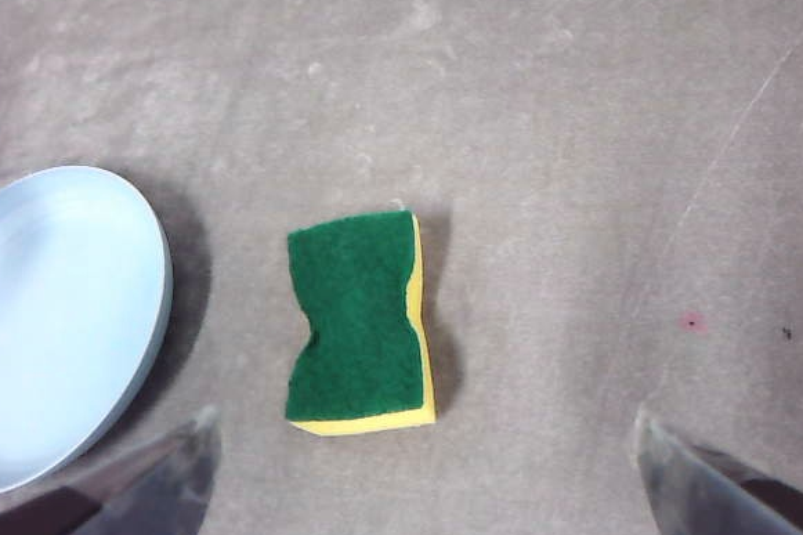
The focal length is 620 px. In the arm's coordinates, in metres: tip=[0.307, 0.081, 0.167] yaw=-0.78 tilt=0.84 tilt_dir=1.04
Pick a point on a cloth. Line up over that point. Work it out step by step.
Cloth: pixel (358, 324)
Going straight down, the gripper lands at: (524, 515)
Gap right in the image ≈ -0.066 m
Gap up in the image ≈ 0.081 m
Image right, in the arm's axes = (cos(yaw), sin(yaw)) = (cos(-0.78), sin(-0.78)) = (0.711, -0.703)
Image up, in the arm's axes = (-sin(yaw), cos(yaw)) = (0.703, 0.711)
Move = gap right × image right + gap up × image up = -0.066 × (0.711, -0.703) + 0.081 × (0.703, 0.711) = (0.010, 0.104) m
Target = tip + move = (0.307, 0.081) + (0.010, 0.104) = (0.317, 0.185) m
Length of the move = √(0.010² + 0.104²) = 0.104 m
Already lined up (within 0.02 m)? 0.104 ≥ 0.02, so no
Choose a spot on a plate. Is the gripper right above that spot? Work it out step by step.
Plate: pixel (61, 326)
Going straight down, the gripper lands at: (524, 515)
Gap right in the image ≈ -0.269 m
Gap up in the image ≈ 0.114 m
Image right, in the arm's axes = (cos(yaw), sin(yaw)) = (cos(-0.78), sin(-0.78)) = (0.711, -0.703)
Image up, in the arm's axes = (-sin(yaw), cos(yaw)) = (0.703, 0.711)
Move = gap right × image right + gap up × image up = -0.269 × (0.711, -0.703) + 0.114 × (0.703, 0.711) = (-0.111, 0.270) m
Target = tip + move = (0.307, 0.081) + (-0.111, 0.270) = (0.196, 0.351) m
Length of the move = √((-0.111)² + 0.270²) = 0.292 m
Lined up (within 0.02 m)? 0.292 ≥ 0.02, so no
